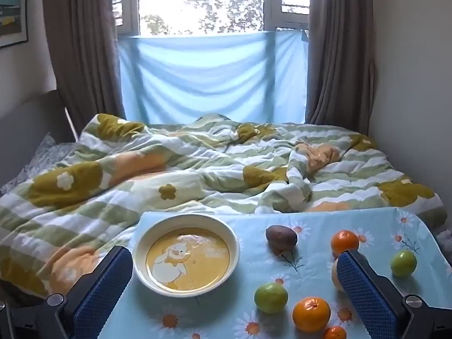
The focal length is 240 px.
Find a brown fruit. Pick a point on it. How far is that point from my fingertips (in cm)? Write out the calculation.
Where the fingertips would meet: pixel (235, 242), depth ≈ 13.1 cm
Brown fruit: pixel (282, 237), depth ≈ 44.5 cm
Forward = object depth - fingertip depth = 44.5 - 13.1 = 31.4 cm
Right of the fingertips ≈ 8.7 cm
Down from the fingertips ≈ 7.6 cm
Total distance = √(forward² + right² + down²) = √(31.4² + 8.7² + 7.6²) = 33.5 cm
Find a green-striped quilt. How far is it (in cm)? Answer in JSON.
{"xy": [48, 232], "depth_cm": 64.5}
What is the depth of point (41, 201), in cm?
69.9
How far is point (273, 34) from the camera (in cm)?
138.7
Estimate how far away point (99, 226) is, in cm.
73.2
